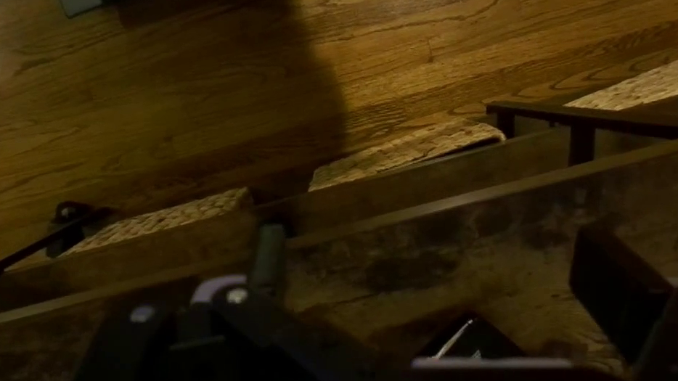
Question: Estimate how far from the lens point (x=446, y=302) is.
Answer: 0.398 meters.

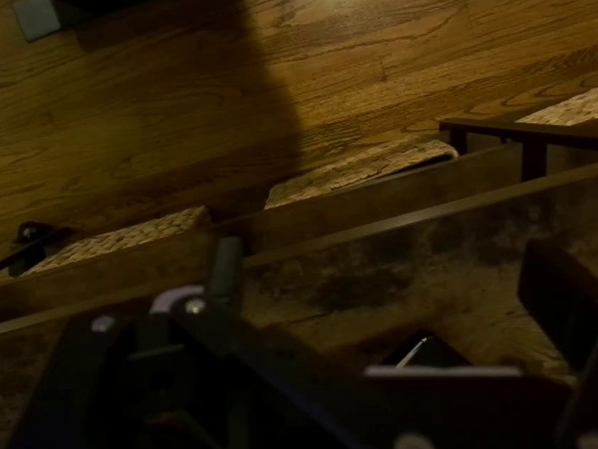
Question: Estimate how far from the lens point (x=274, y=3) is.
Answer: 1.064 meters.

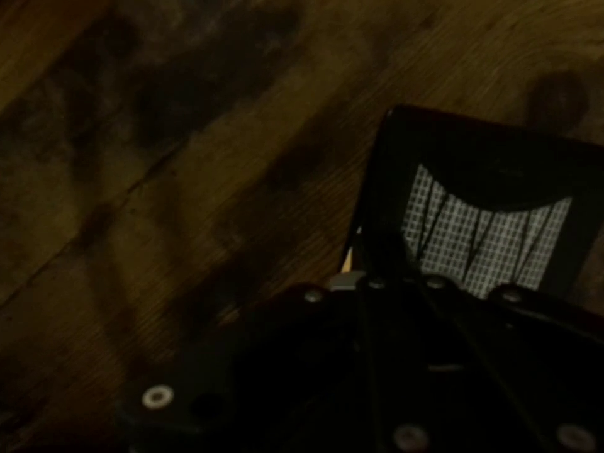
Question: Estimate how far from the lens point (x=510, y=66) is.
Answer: 0.178 meters.

